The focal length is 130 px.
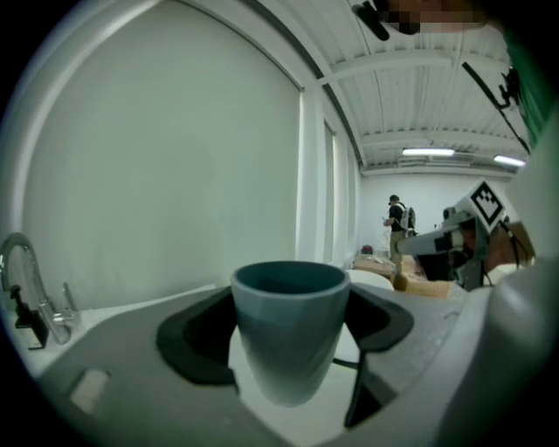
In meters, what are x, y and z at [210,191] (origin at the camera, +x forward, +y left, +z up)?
(0.491, 0.305, 0.124)

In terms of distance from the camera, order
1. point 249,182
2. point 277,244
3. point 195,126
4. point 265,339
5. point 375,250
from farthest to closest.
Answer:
point 375,250 → point 277,244 → point 249,182 → point 195,126 → point 265,339

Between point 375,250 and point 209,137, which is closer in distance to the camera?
point 209,137

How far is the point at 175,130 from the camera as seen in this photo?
1.141 feet

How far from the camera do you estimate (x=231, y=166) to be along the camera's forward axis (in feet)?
1.85

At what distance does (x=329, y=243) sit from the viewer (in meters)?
1.55

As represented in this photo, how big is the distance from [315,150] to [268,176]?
0.49 m

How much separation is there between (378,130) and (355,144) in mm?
653

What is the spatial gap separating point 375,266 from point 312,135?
1.55 metres

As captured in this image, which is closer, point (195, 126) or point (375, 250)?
point (195, 126)

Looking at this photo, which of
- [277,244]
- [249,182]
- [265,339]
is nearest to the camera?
[265,339]

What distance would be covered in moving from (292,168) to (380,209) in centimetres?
321.4

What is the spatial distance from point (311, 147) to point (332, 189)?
79.0cm

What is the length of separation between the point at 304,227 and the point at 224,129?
781mm

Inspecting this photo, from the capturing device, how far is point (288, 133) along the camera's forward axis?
0.91 m

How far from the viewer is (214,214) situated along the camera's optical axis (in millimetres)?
509

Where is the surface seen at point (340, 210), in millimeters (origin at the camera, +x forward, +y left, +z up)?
(1712, -757, 151)

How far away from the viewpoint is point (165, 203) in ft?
1.17

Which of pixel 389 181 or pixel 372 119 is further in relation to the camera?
pixel 389 181

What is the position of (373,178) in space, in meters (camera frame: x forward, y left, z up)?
(3.089, -2.408, 1.180)

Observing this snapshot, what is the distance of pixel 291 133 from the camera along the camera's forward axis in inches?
36.71

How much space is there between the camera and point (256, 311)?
0.06m

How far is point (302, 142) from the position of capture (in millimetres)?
998
